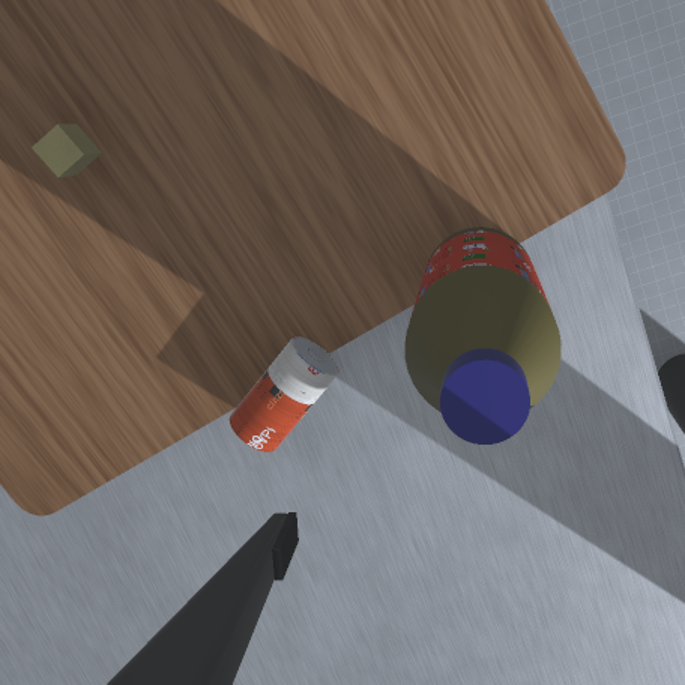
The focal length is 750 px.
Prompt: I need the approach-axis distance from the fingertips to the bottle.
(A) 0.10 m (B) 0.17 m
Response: A

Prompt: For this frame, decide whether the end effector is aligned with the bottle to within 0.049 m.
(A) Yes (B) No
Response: A

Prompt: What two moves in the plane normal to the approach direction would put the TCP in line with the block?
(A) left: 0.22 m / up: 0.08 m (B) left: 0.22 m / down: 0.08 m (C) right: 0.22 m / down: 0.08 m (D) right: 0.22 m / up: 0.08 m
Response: A

